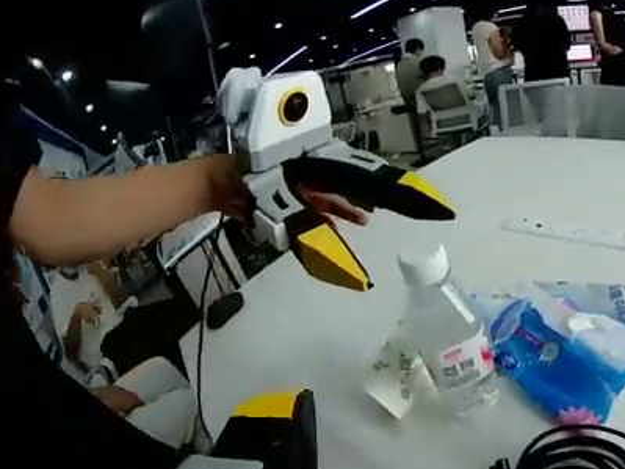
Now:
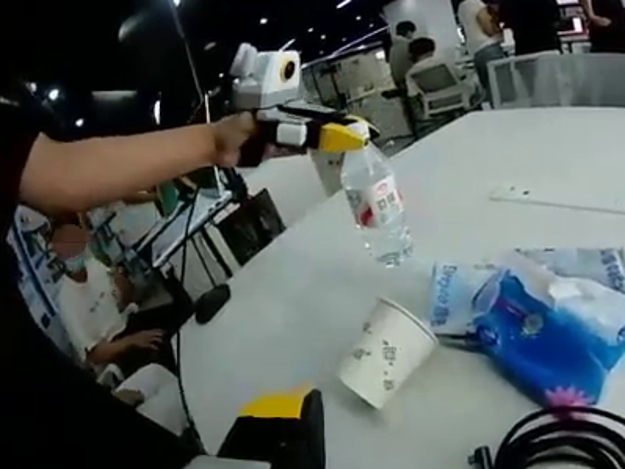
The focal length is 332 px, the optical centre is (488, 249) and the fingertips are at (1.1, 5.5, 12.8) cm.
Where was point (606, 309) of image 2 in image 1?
[616, 341]
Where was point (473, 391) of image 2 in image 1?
[493, 408]
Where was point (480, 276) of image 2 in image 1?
[497, 305]
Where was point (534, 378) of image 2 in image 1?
[550, 399]
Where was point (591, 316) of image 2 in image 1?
[603, 347]
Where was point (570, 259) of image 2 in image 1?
[582, 293]
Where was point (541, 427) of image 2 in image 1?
[555, 442]
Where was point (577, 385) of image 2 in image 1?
[588, 406]
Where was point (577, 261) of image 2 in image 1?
[587, 295]
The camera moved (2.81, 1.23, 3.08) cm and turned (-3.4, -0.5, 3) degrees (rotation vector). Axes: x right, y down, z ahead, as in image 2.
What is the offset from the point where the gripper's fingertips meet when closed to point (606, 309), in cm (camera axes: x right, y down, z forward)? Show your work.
In image 1: (616, 341)
Lens distortion: too large to triangulate
Depth by eye ≈ 24.1 cm
Right of the camera ≈ 9.1 cm
Down from the camera ≈ 4.7 cm
Offset = (right, down, depth) - fingertips = (9.1, 4.7, 24.1) - (1.1, 5.5, 12.8) = (8.0, -0.8, 11.3) cm
Between the fingers? no
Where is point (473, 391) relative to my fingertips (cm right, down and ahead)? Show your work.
In image 1: (493, 408)
Lens distortion: too large to triangulate
Depth by eye ≈ 27.7 cm
Right of the camera ≈ -1.3 cm
Down from the camera ≈ 12.7 cm
Offset = (right, down, depth) - fingertips = (-1.3, 12.7, 27.7) - (1.1, 5.5, 12.8) = (-2.4, 7.2, 14.9) cm
Between the fingers? no
